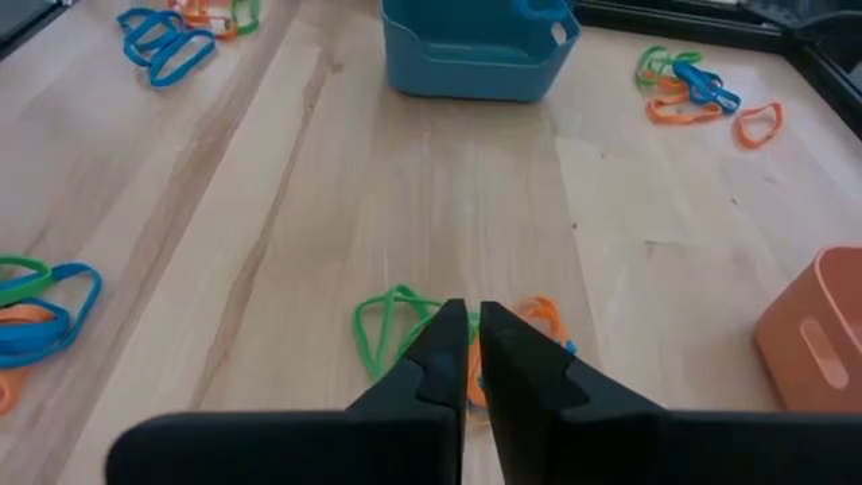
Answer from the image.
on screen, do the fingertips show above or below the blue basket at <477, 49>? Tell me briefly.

The fingertips appear below the blue basket at <477, 49> in the frame.

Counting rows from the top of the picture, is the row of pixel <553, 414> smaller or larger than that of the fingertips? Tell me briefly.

The row number is larger for pixel <553, 414>.

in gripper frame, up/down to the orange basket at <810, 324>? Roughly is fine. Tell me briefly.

Approximately 52 millimeters down.

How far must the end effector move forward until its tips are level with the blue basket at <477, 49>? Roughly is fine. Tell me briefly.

347 millimeters along the approach axis.

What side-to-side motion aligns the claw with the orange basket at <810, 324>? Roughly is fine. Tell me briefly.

Just about 169 millimeters right.

